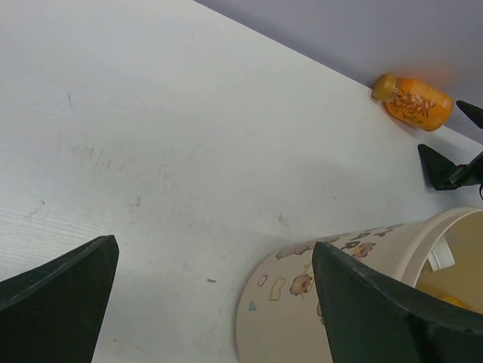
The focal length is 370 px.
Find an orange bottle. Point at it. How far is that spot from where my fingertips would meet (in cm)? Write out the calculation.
Where the fingertips would meet: pixel (213, 248), depth ≈ 14.9 cm
Orange bottle: pixel (410, 100), depth ≈ 56.9 cm
Forward = object depth - fingertip depth = 56.9 - 14.9 = 42.0 cm
Right of the fingertips ≈ 29.5 cm
Down from the fingertips ≈ -18.3 cm
Total distance = √(forward² + right² + down²) = √(42.0² + 29.5² + (-18.3)²) = 54.5 cm
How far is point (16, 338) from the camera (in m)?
0.080
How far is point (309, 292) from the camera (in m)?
0.315
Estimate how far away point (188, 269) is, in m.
0.422
